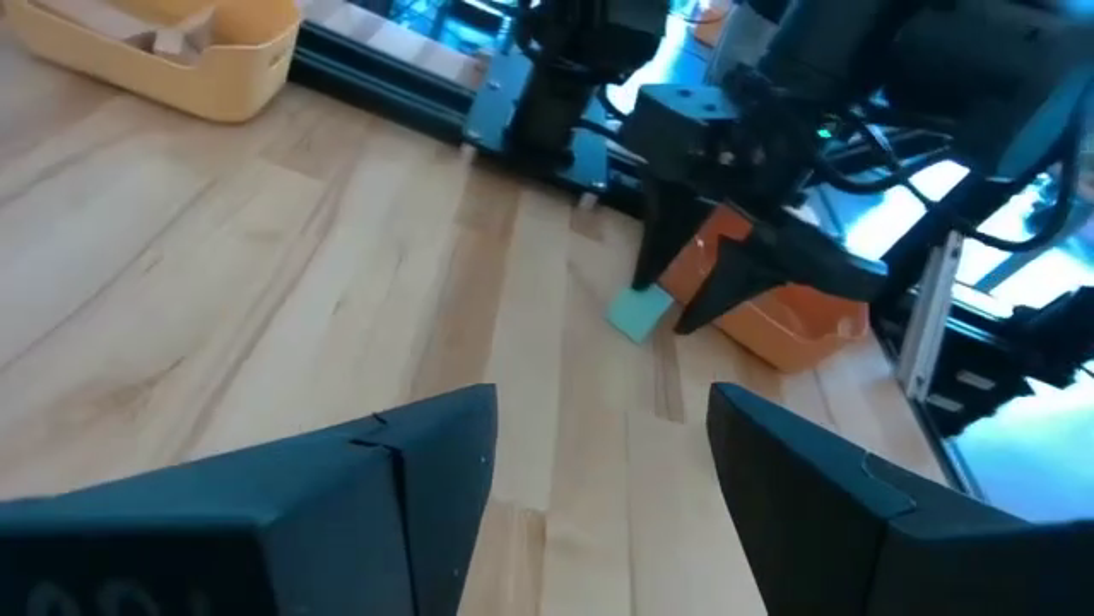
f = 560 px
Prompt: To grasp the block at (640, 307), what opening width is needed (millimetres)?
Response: About 34 mm across.

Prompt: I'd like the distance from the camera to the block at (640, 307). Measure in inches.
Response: I'd estimate 14.9 in.

